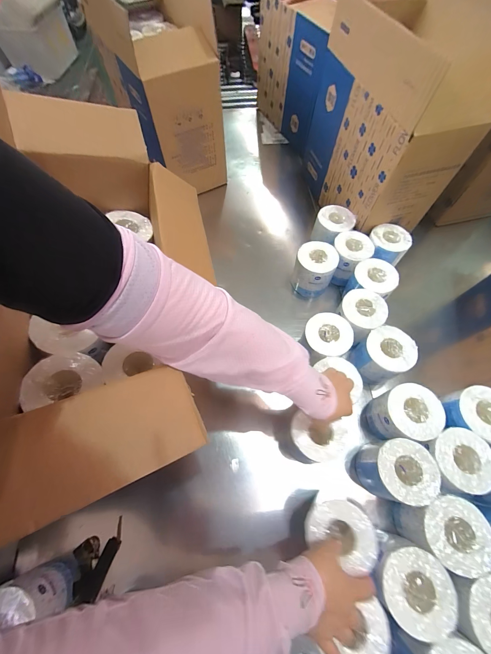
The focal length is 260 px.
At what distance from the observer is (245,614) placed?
26.4cm

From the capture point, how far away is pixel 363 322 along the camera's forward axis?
22.04 inches

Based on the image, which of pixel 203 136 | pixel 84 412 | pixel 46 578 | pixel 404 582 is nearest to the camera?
pixel 84 412

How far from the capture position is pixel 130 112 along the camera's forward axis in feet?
1.575

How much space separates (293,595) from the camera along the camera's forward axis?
28.9cm

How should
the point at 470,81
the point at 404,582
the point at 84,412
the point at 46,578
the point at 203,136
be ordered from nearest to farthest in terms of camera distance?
1. the point at 84,412
2. the point at 404,582
3. the point at 46,578
4. the point at 470,81
5. the point at 203,136

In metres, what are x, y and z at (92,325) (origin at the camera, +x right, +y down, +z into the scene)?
(-0.128, -0.001, 0.217)

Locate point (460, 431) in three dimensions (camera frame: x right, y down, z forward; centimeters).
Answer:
(37.4, 18.3, 45.3)

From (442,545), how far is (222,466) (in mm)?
372

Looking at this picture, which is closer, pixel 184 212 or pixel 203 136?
pixel 184 212

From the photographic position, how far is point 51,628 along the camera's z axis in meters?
0.211

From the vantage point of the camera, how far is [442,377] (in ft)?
2.633

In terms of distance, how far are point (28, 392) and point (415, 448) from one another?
0.602 m

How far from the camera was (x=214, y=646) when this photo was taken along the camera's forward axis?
240 millimetres

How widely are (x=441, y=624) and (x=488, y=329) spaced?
0.671m

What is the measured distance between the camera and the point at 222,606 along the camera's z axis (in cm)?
26.6

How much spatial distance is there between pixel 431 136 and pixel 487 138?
0.251 m

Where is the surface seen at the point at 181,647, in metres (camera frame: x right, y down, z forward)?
(-0.057, 0.284, 0.231)

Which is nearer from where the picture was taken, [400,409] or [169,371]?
[169,371]

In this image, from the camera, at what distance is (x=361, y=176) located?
0.651 m

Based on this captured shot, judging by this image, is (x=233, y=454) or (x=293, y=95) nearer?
(x=233, y=454)

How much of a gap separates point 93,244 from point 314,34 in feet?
3.274

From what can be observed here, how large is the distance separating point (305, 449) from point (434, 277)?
2.313 ft
